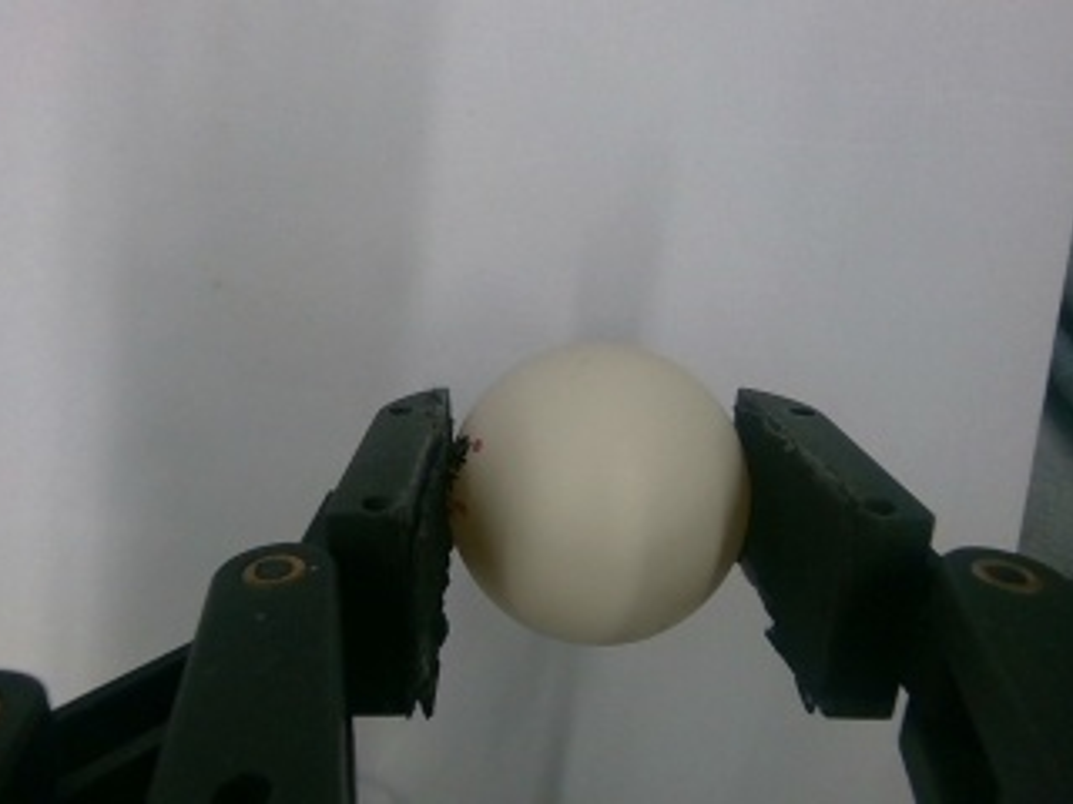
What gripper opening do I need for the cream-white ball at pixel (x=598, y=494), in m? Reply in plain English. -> Measured across, the cream-white ball at pixel (x=598, y=494) comes to 0.03 meters.
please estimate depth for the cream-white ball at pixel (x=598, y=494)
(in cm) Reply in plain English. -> Measured from the camera, the cream-white ball at pixel (x=598, y=494) is 7 centimeters away.
